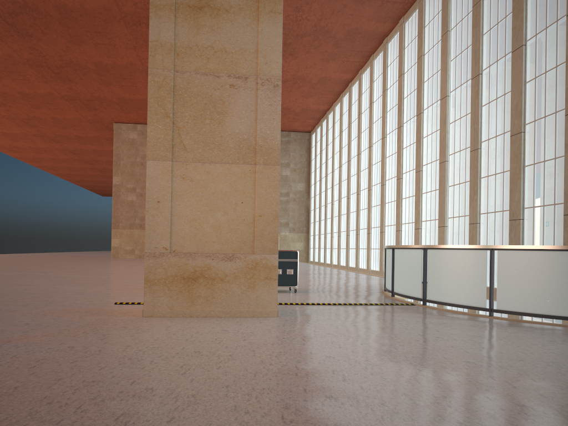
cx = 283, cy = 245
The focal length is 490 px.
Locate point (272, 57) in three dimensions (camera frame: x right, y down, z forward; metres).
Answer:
(-0.26, -4.36, 11.41)

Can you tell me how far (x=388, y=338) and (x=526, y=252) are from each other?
15.5 ft

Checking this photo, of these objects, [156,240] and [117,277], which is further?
[117,277]

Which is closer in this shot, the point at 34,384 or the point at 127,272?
the point at 34,384

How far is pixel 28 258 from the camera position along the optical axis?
5332 cm

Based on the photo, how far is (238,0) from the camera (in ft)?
37.2

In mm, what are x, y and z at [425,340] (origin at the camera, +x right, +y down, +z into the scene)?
(2522, 1699, 8769)

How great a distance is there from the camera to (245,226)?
11339mm

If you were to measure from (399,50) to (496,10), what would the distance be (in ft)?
39.2

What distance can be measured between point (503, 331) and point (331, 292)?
8890 mm

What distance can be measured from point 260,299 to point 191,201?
8.98ft

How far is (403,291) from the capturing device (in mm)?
15496

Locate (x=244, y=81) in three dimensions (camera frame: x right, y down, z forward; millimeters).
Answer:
(-917, -3790, 11349)

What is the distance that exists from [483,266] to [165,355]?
27.9 ft

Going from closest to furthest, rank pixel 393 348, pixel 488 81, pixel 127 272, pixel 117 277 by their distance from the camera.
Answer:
pixel 393 348 < pixel 488 81 < pixel 117 277 < pixel 127 272

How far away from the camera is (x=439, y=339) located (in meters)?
8.85

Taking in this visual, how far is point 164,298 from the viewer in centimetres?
1107

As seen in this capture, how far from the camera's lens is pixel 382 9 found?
32107 mm

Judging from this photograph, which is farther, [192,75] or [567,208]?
[567,208]

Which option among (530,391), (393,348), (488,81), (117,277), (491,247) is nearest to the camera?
(530,391)

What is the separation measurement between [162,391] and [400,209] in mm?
29198

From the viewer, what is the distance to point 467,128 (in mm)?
24365

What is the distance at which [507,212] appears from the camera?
68.4 feet
